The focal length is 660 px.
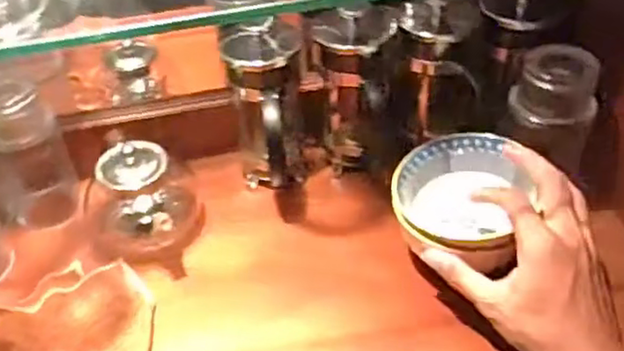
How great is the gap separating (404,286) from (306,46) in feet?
0.740

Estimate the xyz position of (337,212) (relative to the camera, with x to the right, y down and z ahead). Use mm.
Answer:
(21, 36, 611)

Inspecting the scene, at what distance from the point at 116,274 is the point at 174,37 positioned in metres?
0.371

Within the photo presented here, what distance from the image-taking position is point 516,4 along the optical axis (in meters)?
0.596

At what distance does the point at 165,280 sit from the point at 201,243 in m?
0.051

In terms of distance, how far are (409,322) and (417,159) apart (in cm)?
13.4

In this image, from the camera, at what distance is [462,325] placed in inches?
19.80

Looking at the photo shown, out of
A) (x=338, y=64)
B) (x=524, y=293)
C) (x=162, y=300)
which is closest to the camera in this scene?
(x=524, y=293)

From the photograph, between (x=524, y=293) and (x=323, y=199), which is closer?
(x=524, y=293)

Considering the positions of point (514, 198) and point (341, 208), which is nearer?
point (514, 198)

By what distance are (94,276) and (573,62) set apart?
0.432 meters

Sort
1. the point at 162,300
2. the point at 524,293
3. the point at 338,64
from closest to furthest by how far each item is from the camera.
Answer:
the point at 524,293, the point at 162,300, the point at 338,64

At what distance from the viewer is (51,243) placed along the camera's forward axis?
0.596m

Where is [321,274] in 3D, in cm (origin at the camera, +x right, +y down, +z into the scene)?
(0.6, 8.7, 56.2)

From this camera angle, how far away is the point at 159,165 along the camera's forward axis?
1.880 feet

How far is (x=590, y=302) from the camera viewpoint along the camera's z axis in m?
0.448

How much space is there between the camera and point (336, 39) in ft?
1.922

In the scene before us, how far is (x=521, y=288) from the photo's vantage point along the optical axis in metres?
0.460

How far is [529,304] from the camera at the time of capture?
0.456 m

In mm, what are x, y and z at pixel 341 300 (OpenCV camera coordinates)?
(23, 105, 542)

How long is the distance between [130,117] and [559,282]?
40.0 cm

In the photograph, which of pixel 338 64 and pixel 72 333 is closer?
pixel 72 333

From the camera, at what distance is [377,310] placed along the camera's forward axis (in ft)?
1.739
